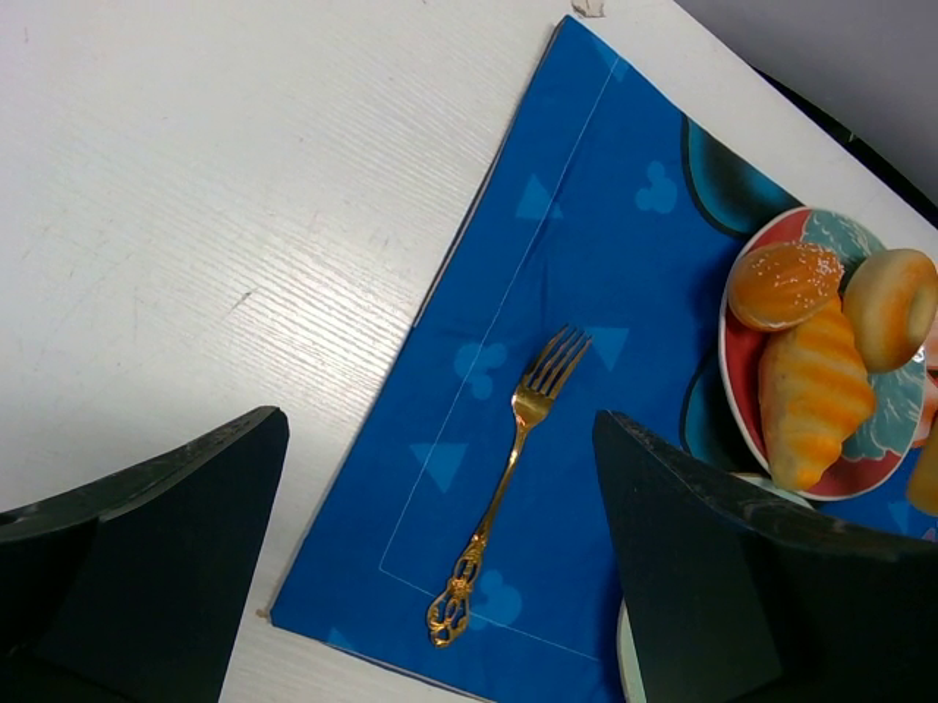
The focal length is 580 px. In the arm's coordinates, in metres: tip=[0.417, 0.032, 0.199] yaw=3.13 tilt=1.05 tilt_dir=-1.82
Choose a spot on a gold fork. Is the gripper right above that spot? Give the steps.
Gold fork: pixel (548, 372)
Spot straight below the gripper: (323, 423)
Offset right in the picture ≈ 0.136 m
Offset up in the picture ≈ 0.033 m
Picture right, in the arm's axes = (cos(yaw), sin(yaw)) = (cos(3.13), sin(3.13)) = (-1.000, 0.012)
Picture up, in the arm's axes = (-sin(yaw), cos(yaw)) = (-0.012, -1.000)
Move = offset right × picture right + offset up × picture up = 0.136 × (-1.000, 0.012) + 0.033 × (-0.012, -1.000) = (-0.136, -0.031) m
Target = tip + move = (0.417, 0.032) + (-0.136, -0.031) = (0.281, 0.001) m
Length of the move = √((-0.136)² + (-0.031)²) = 0.139 m
Lined up (within 0.02 m)? 0.139 ≥ 0.02, so no
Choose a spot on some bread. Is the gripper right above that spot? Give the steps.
Bread: pixel (815, 394)
Spot straight below the gripper: (323, 423)
Offset right in the picture ≈ 0.299 m
Offset up in the picture ≈ 0.019 m
Picture right, in the arm's axes = (cos(yaw), sin(yaw)) = (cos(3.13), sin(3.13)) = (-1.000, 0.012)
Picture up, in the arm's axes = (-sin(yaw), cos(yaw)) = (-0.012, -1.000)
Move = offset right × picture right + offset up × picture up = 0.299 × (-1.000, 0.012) + 0.019 × (-0.012, -1.000) = (-0.299, -0.015) m
Target = tip + move = (0.417, 0.032) + (-0.299, -0.015) = (0.118, 0.017) m
Length of the move = √((-0.299)² + (-0.015)²) = 0.299 m
Lined up (within 0.02 m)? 0.299 ≥ 0.02, so no
